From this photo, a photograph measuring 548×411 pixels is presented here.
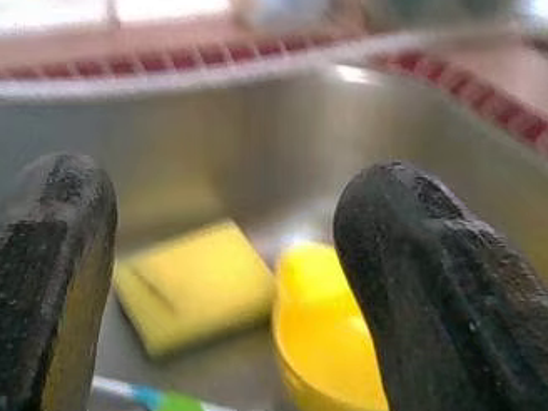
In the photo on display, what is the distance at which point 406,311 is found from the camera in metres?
0.082

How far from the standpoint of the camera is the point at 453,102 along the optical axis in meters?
0.391

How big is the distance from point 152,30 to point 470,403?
15.35 inches

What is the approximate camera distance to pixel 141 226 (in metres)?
0.428

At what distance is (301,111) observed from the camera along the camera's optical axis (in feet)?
1.398

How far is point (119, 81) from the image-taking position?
367 mm

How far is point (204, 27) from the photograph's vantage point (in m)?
0.433

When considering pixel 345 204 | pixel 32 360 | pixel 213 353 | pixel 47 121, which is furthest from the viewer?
pixel 213 353

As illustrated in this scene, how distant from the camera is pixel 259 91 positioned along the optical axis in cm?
40.8

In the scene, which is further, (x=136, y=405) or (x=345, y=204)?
(x=136, y=405)

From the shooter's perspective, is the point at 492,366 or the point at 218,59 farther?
the point at 218,59

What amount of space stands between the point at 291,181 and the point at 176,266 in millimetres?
96

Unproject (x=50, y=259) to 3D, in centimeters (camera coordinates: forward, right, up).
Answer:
(6.7, -2.3, -0.6)

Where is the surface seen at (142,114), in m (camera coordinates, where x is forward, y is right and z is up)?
(0.383, -0.077, 0.053)

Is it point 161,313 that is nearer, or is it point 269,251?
point 161,313

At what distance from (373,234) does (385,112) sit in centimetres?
33.9

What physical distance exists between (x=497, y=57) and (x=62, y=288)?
0.399 meters

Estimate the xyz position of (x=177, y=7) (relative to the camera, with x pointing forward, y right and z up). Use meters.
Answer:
(0.448, -0.066, 0.136)

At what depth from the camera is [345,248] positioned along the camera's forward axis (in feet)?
0.344

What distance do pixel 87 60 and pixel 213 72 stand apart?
2.91 inches

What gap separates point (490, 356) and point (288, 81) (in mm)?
357

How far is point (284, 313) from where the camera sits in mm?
364

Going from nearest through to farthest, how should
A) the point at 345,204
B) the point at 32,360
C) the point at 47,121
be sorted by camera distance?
1. the point at 32,360
2. the point at 345,204
3. the point at 47,121
